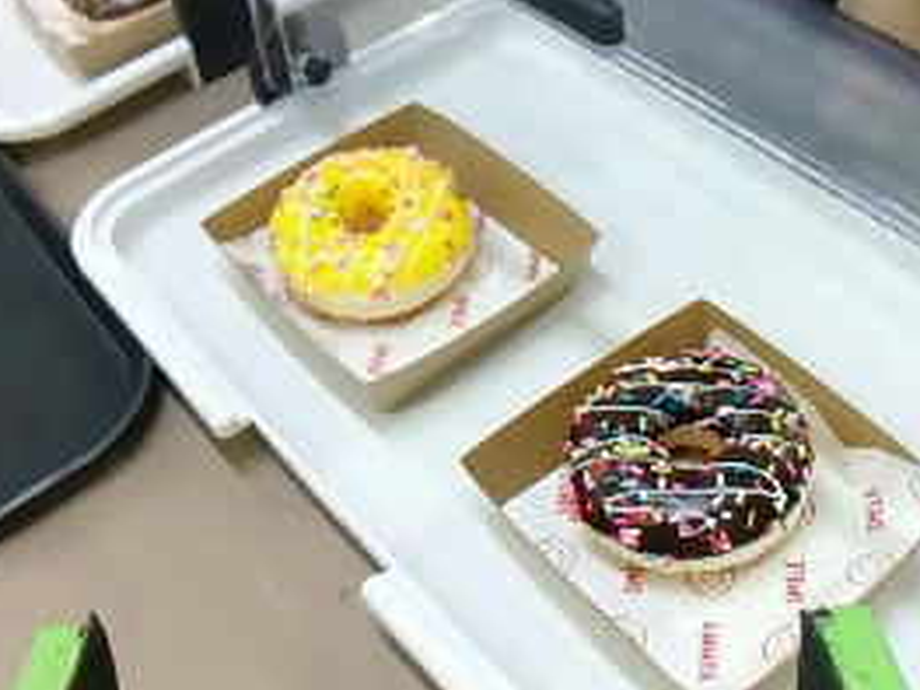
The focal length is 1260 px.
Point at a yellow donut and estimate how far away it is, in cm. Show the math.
Position in the image: (376, 225)
Opposite edges: (271, 234), (470, 234)
Apparent size = 470 − 271 = 199 px
Physical size ≈ 9.0 cm
Distance from the camera = focal length × physical size / apparent size = 1260 × 9.0 / 199 = 57.0 cm
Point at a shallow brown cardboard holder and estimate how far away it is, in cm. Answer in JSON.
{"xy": [515, 201], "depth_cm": 59.1}
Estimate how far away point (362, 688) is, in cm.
44.2
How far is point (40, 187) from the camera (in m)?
0.66
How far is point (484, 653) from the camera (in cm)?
44.4
